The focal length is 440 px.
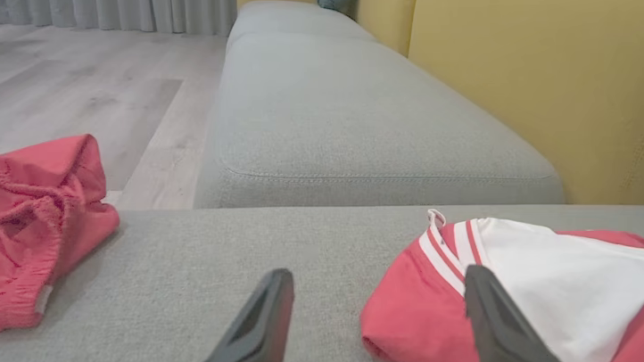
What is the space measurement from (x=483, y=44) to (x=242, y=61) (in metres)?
0.580

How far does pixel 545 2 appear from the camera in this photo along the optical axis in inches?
32.52

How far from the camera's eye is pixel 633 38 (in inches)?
23.75

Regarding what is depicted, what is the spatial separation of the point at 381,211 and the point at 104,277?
0.800 ft

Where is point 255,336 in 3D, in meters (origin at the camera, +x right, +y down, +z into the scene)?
(-0.013, 0.030, 0.082)

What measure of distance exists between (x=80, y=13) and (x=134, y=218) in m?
3.616

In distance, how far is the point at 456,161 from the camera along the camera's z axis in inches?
25.07

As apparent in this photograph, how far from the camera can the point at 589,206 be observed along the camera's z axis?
471 mm

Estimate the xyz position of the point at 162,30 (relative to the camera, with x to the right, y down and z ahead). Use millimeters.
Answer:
(-1168, -1102, 3560)

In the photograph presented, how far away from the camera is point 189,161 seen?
1.442 metres

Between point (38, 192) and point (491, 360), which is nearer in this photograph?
point (491, 360)

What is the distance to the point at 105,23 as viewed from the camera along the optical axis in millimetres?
3497

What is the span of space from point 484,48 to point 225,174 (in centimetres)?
73.5

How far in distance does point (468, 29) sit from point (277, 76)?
527 mm

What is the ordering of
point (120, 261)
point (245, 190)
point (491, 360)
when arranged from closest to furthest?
point (491, 360) → point (120, 261) → point (245, 190)

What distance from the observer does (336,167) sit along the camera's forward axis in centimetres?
60.3

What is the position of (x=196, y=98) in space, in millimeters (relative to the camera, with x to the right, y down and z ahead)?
(-548, -358, 2080)

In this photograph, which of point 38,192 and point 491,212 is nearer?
point 38,192

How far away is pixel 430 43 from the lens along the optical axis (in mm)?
1393

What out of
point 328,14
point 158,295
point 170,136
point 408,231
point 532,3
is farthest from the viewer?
point 328,14

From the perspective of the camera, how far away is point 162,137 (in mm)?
1618

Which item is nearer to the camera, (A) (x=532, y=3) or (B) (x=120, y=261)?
(B) (x=120, y=261)

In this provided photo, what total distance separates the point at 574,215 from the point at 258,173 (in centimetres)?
38.6
